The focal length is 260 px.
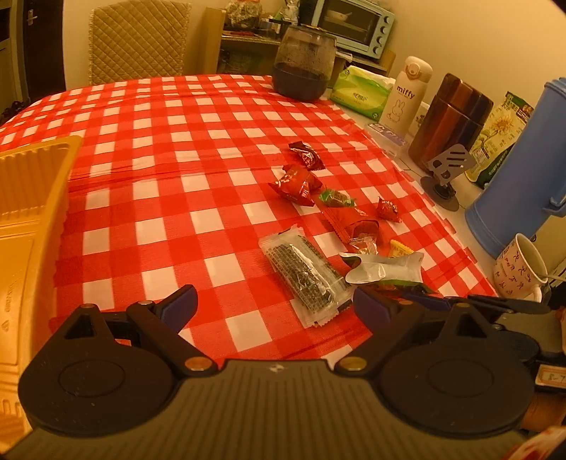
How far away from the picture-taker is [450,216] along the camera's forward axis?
1.196 ft

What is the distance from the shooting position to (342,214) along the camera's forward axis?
267 millimetres

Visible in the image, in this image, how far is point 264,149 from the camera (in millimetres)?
350

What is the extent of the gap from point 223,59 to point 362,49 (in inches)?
27.98

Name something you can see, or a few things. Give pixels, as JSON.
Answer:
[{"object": "yellow tray", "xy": [32, 197]}, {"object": "clear packet", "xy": [301, 272]}]

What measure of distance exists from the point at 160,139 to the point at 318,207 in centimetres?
23.1

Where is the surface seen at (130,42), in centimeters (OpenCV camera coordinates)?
(-59.1, -73.5, 76.6)

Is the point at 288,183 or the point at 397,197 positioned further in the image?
the point at 397,197

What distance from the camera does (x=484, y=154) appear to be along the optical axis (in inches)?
18.22

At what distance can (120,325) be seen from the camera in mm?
81

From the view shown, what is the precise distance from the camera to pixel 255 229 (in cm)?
25.4

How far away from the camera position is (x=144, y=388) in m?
0.05

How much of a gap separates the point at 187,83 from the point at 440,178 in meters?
0.53

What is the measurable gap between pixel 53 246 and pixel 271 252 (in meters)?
0.19

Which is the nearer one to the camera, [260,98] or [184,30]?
[260,98]

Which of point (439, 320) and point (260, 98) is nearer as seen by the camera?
point (439, 320)

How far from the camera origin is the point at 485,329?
62 mm

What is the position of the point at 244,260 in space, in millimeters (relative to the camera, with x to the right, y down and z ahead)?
(-27, 32, 227)
